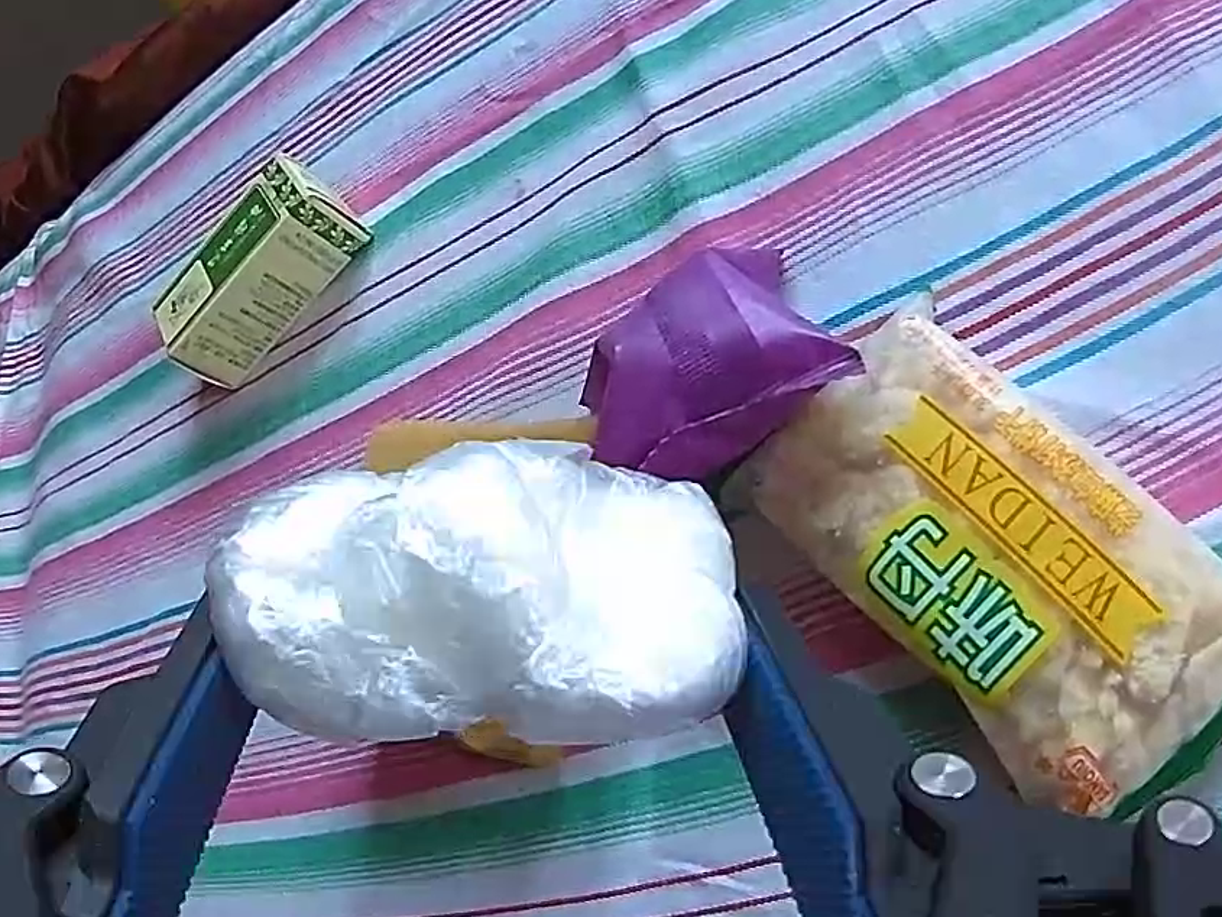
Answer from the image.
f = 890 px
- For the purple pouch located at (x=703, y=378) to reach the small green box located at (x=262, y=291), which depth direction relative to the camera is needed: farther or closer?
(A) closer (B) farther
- B
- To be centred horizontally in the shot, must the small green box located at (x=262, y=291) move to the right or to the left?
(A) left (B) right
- B
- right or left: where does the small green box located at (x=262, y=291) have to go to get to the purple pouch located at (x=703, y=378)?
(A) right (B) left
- A
